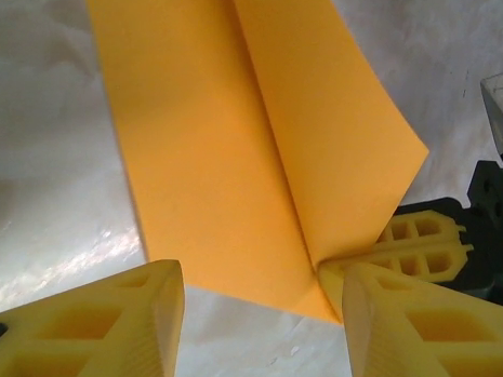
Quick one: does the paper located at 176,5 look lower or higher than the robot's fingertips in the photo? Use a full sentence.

The paper located at 176,5 is higher in the photo.

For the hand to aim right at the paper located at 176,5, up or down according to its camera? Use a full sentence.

In this camera frame, the fingers aim at the paper located at 176,5 once they move up.

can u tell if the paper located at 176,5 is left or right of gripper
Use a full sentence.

The paper located at 176,5 is positioned to the gripper's left.

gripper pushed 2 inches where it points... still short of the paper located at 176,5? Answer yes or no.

yes

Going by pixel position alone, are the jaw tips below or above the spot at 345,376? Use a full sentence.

The jaw tips appear above the spot at 345,376 in the photo.

